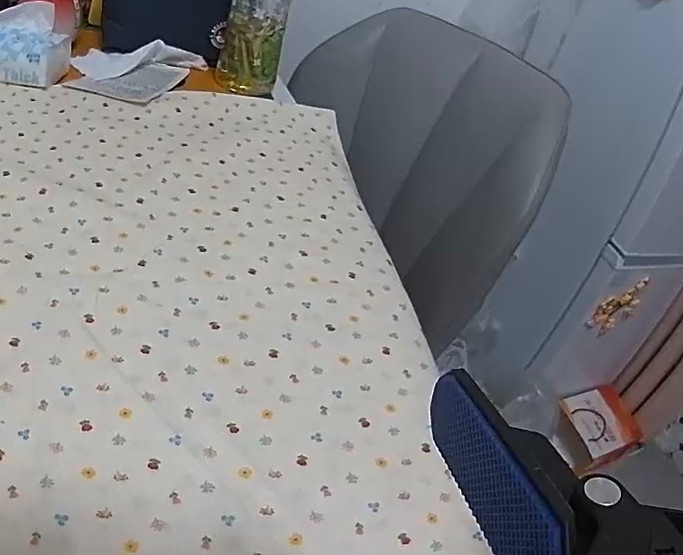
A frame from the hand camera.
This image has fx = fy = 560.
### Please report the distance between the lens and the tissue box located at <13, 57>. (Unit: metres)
About 0.538m

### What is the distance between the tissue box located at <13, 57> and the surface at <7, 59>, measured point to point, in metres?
About 0.009m

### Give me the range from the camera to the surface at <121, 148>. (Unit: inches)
About 20.7in

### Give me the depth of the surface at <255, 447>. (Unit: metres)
About 0.324m

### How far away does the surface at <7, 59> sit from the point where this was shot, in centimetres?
About 53.8cm

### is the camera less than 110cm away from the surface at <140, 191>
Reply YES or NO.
YES

